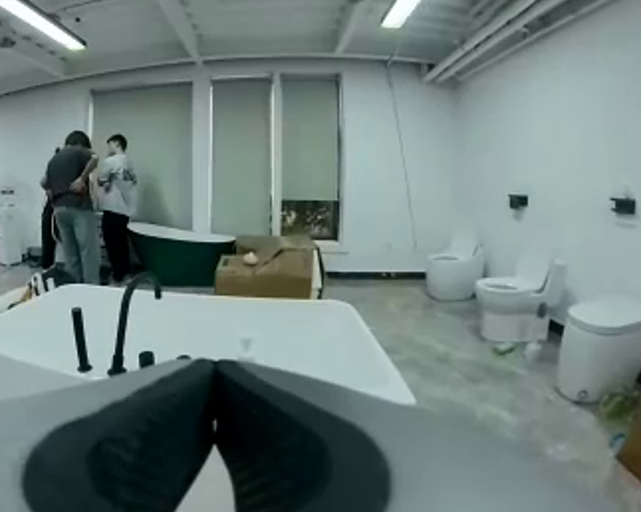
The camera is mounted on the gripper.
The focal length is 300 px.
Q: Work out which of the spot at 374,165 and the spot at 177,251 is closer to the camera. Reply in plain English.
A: The spot at 177,251 sits closer.
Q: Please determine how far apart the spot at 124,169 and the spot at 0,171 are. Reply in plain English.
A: About 2.71 m.
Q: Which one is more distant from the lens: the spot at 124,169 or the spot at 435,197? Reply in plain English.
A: The spot at 435,197, I'd say.
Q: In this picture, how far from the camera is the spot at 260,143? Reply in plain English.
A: That's 3.64 m.
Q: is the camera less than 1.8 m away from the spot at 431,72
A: Nope
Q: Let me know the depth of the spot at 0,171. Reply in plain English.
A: It's about 2.74 m away.
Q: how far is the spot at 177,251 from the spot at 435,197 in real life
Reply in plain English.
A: Around 3.27 m, point to point.
